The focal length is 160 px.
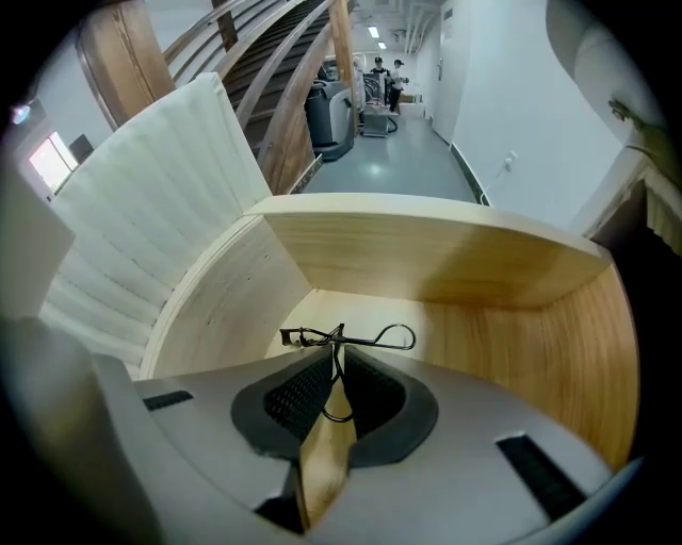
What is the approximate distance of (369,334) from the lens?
5.14 inches

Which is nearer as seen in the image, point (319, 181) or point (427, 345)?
point (427, 345)

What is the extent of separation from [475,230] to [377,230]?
0.173ft

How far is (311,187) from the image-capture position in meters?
1.231

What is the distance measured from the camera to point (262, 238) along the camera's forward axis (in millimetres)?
97

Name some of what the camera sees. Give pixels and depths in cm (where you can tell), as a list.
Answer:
- curved pale-wood drawer (426, 256): 9.0 cm
- curler (361, 344)

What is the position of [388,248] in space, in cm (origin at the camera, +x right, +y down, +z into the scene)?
(2.8, -1.3, 9.2)

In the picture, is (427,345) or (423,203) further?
(427,345)

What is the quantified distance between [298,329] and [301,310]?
0.062 feet

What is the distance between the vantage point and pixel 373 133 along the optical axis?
169.7 cm

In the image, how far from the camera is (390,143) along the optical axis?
5.393 feet

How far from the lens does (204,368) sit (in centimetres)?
7.8

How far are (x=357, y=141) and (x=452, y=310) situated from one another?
230.4 cm

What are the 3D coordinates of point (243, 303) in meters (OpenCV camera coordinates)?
(-0.070, 0.024, 0.103)

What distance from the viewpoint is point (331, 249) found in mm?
103

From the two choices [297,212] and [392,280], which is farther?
[392,280]

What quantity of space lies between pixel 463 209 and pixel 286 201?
0.099 meters

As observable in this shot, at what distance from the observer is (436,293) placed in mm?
120
